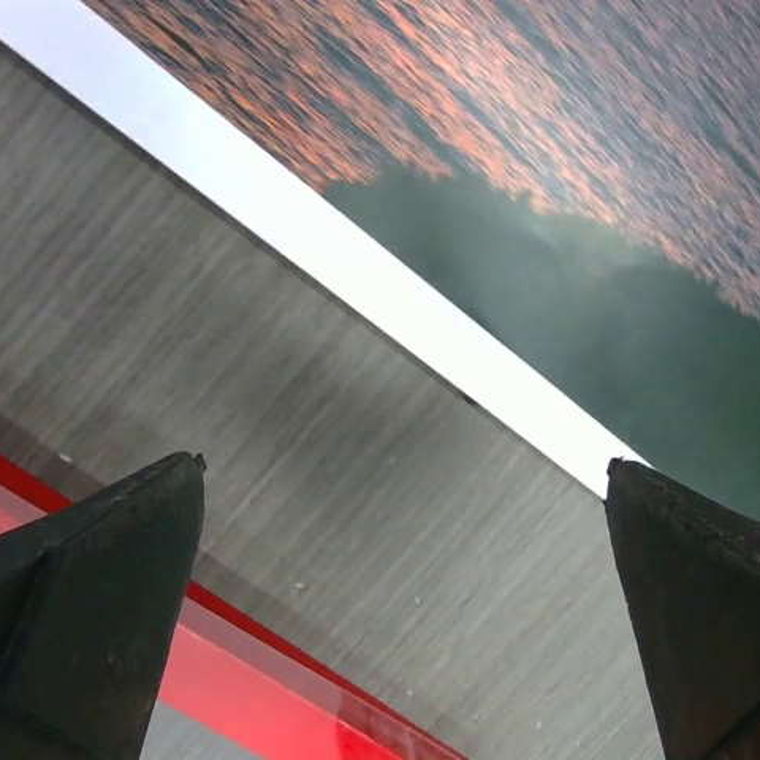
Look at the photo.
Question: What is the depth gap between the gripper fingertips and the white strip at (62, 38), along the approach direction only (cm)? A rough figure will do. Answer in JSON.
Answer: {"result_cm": 6}

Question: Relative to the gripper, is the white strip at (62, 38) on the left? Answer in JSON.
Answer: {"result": true}

